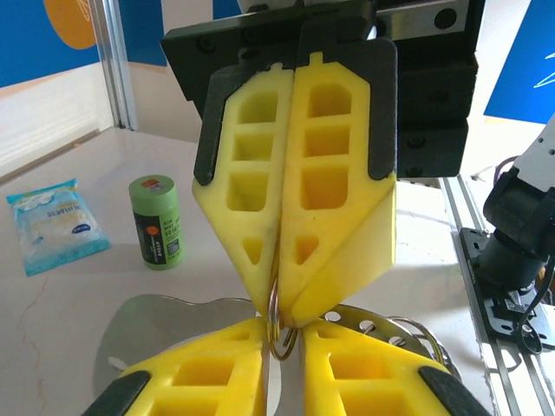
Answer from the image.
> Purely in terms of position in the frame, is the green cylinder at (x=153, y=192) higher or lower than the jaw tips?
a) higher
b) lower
a
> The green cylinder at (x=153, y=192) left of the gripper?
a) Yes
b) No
a
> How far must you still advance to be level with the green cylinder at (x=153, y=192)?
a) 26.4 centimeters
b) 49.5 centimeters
a
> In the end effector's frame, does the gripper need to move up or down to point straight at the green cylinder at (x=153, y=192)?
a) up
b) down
b
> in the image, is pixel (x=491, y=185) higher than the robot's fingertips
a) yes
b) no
a
